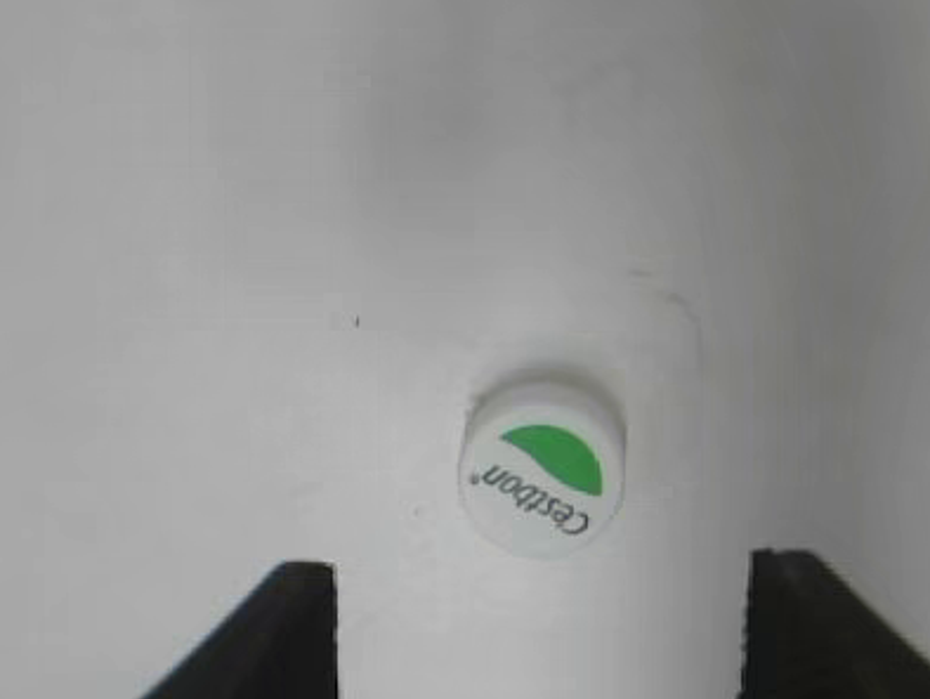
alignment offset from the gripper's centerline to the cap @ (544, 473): Right 1mm and down 23mm.
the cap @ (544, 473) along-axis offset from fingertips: 81mm.
